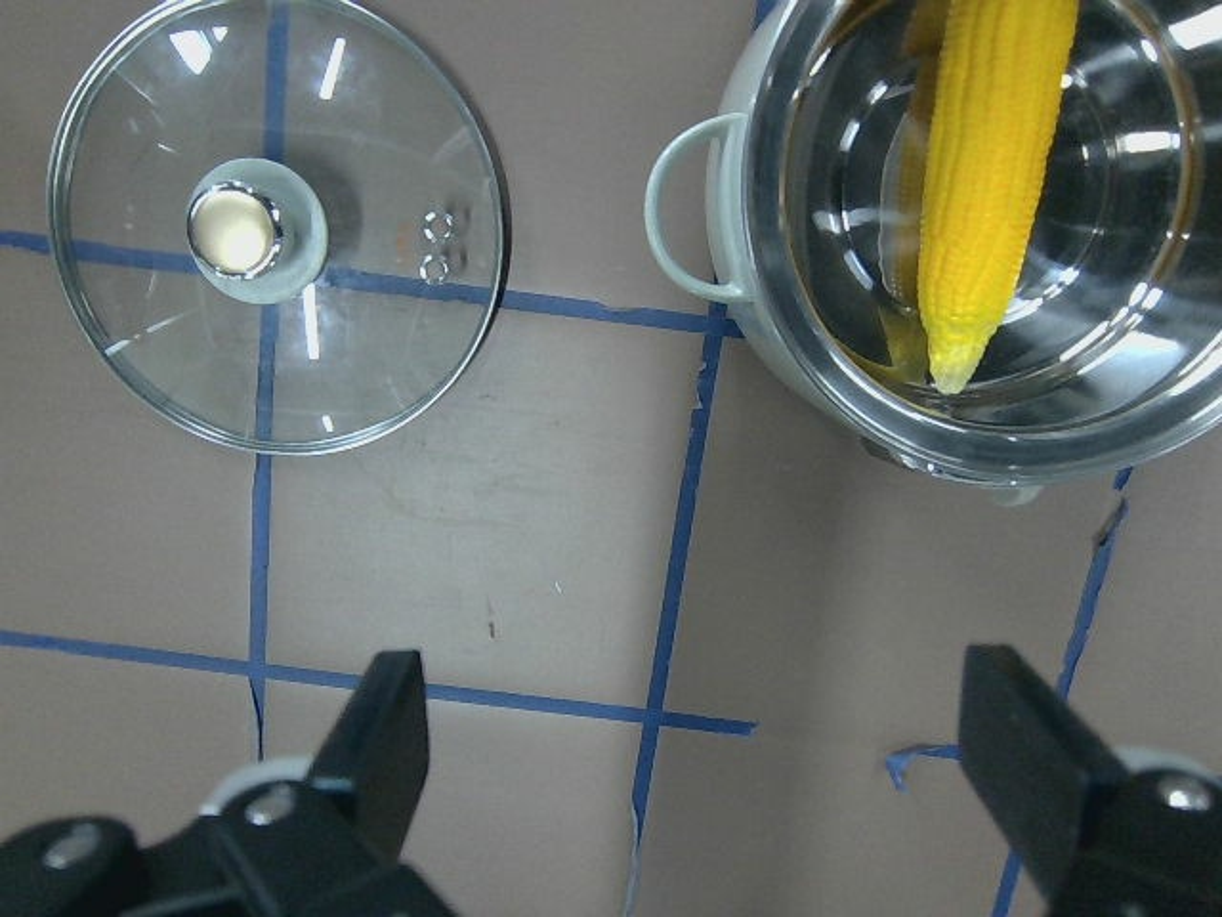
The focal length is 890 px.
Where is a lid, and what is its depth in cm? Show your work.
Position in the image: (363, 325)
Opposite edges: (48, 227), (506, 227)
Span in the image = 506 - 48 = 458 px
Physical span ≈ 23.3 cm
Distance = focal length × physical span / span in the image = 890 × 23.3 / 458 = 45.3 cm
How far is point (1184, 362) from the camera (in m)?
0.365
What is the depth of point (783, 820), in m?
0.552
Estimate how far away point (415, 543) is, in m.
0.511
